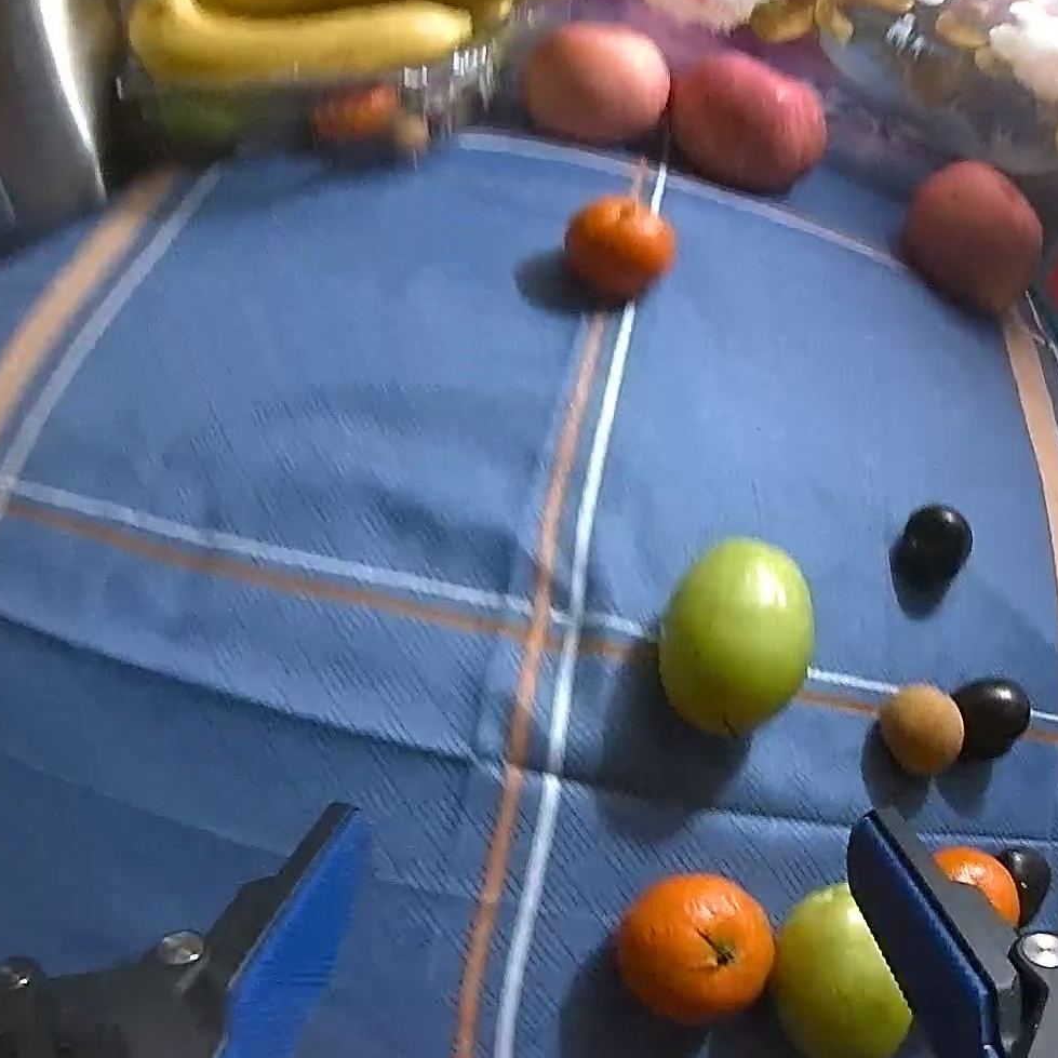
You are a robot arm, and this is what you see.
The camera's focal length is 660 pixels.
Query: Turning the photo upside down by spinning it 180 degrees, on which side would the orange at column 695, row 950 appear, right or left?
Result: Left.
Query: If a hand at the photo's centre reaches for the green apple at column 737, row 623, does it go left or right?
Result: Right.
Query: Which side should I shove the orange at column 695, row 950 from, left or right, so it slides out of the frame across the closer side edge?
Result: Left.
